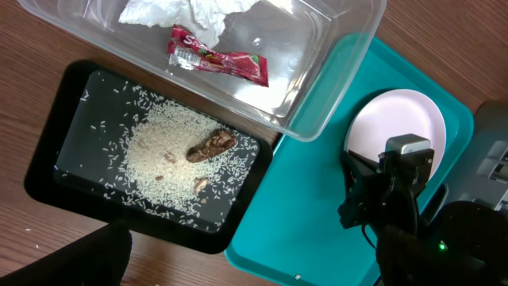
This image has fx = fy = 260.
(1) Please find the distance between the teal tray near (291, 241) and the gripper's fingertips. I need it in metres. Round it. Reply in plain English.
Solution: The Euclidean distance from the gripper fingertips to the teal tray is 0.37 m.
(2) please estimate depth for the plate near (401, 114)
I need it in metres. Round it. Reply in plain English.
Solution: The camera sees the plate near (401, 114) at a depth of 0.41 m.
(3) Camera view: the plate near (401, 114) left or right of the gripper? Reply in plain English.
Solution: The side of the gripper that the plate near (401, 114) is on is the right.
